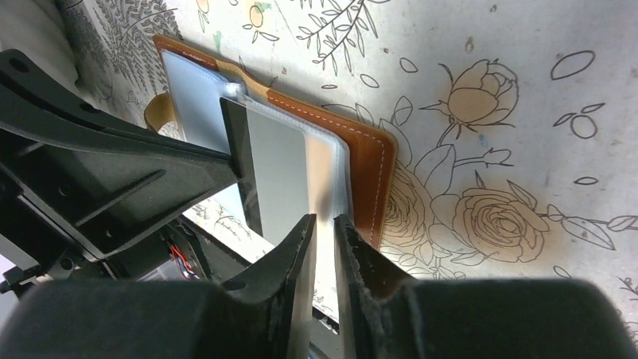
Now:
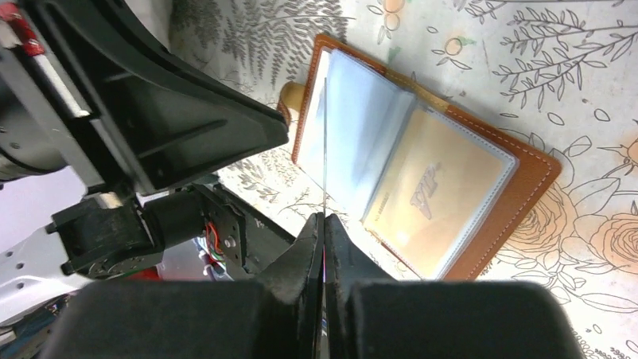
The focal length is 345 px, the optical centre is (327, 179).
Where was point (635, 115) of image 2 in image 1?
[439, 58]
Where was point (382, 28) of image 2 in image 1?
[198, 12]
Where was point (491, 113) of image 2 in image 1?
[314, 88]
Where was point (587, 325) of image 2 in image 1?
hidden
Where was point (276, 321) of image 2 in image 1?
on the gripper
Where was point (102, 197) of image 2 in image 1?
moved
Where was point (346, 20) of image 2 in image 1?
[172, 12]
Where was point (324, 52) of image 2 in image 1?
[163, 55]
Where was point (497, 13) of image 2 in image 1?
out of view
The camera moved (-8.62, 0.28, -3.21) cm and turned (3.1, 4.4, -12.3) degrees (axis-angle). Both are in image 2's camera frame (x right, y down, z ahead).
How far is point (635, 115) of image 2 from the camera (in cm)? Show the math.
Match in image 1: (439, 58)
Lens distortion: small
Without the rotation = (439, 58) rotated by (-3.1, -4.4, 12.3) degrees = (429, 104)
Parallax in x = 429 - 635 = -206 px
Pixels from centre = 429 - 327 = 102 px
Depth = (focal length * move right - pixels from centre * move ahead) / parallax = (345 * (-8.62) - 102 * (-3.21)) / (-206) = (-2973.9 - (-327.42)) / (-206) = -2646.48 / (-206) = 12.8 cm
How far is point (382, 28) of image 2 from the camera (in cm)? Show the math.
Match in image 1: (198, 12)
Lens distortion: small
Without the rotation = (198, 12) rotated by (-3.1, -4.4, 12.3) degrees = (208, 4)
Parallax in x = 208 - 382 = -174 px
Pixels from centre = 208 - 327 = -119 px
Depth = (focal length * move right - pixels from centre * move ahead) / parallax = (345 * (-8.62) - (-119) * (-3.21)) / (-174) = (-2973.9 - 381.99) / (-174) = -3355.89 / (-174) = 19.3 cm
